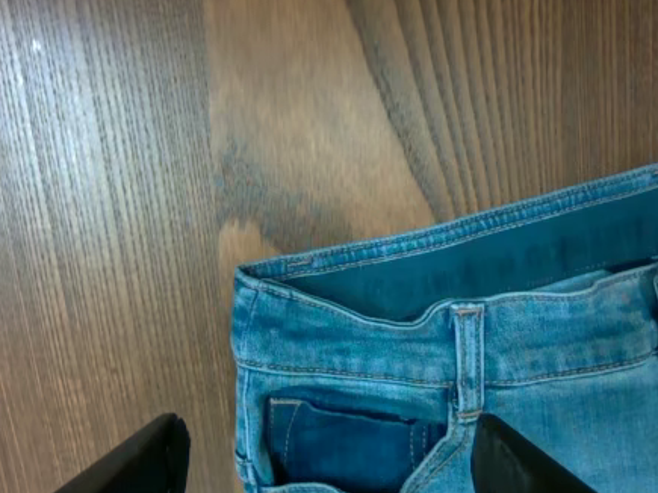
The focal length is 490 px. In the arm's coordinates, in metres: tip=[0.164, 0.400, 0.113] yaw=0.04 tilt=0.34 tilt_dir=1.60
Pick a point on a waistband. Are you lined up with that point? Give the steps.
Waistband: at (347, 307)
Where the gripper would land: (328, 317)
Gap right in the picture: about 0.008 m
Gap up in the picture: about 0.004 m
Picture right, in the arm's axes = (cos(yaw), sin(yaw)) = (cos(0.04), sin(0.04)) = (0.999, 0.040)
Picture up, in the arm's axes = (-sin(yaw), cos(yaw)) = (-0.040, 0.999)
Move = gap right * picture right + gap up * picture up = 0.008 * (0.999, 0.040) + 0.004 * (-0.040, 0.999) = (0.008, 0.004) m
New position = tip + move = (0.164, 0.400) + (0.008, 0.004) = (0.172, 0.404) m
Distance to move = sqrt(0.008^2 + 0.004^2) = 0.009 m
Lined up (within 0.02 m)? 0.009 < 0.02, so yes
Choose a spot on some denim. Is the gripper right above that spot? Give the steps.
Denim: at (501, 312)
Where the gripper would land: (328, 317)
Gap right in the picture: about 0.073 m
Gap up in the picture: about 0.002 m
Picture right, in the arm's axes = (cos(yaw), sin(yaw)) = (cos(0.04), sin(0.04)) = (0.999, 0.040)
Picture up, in the arm's axes = (-sin(yaw), cos(yaw)) = (-0.040, 0.999)
Move = gap right * picture right + gap up * picture up = 0.073 * (0.999, 0.040) + 0.002 * (-0.040, 0.999) = (0.073, 0.005) m
New position = tip + move = (0.164, 0.400) + (0.073, 0.005) = (0.237, 0.405) m
Distance to move = sqrt(0.073^2 + 0.005^2) = 0.073 m
Lined up (within 0.02 m)? 0.073 >= 0.02, so no
